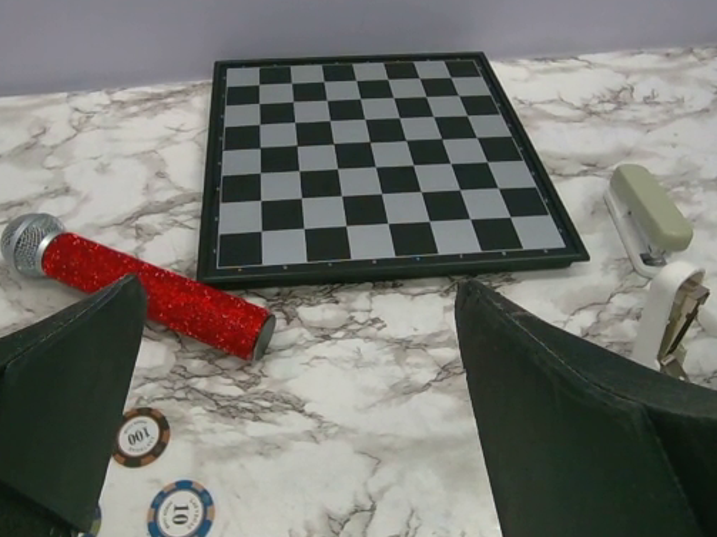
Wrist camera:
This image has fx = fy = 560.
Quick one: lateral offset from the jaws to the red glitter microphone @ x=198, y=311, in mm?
left: 81 mm
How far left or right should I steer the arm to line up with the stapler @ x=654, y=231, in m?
right: 0.271 m
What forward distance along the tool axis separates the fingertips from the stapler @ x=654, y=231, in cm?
around 19.6 cm
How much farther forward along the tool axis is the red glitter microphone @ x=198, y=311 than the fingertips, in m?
around 0.127 m
